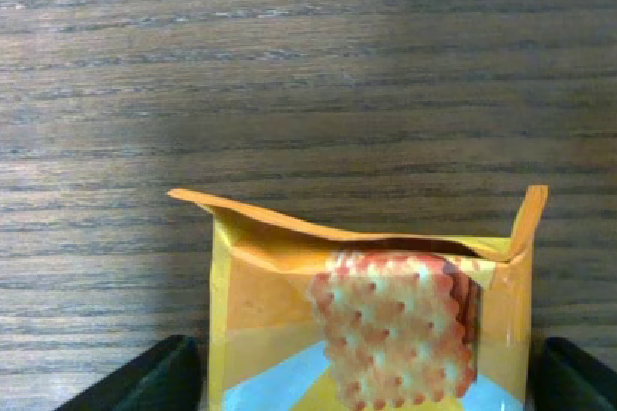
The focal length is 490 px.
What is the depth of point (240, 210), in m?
0.083
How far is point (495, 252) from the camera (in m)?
0.074
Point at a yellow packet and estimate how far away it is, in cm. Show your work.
Position in the image: (370, 323)
Opposite edges: (210, 325), (529, 322)
Apparent size = √((529 − 210)² + (325 − 322)²) = 319 px
Physical size ≈ 5.1 cm
Depth = focal length × physical size / apparent size = 490 × 5.1 / 319 = 7.8 cm
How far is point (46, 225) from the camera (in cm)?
10.0
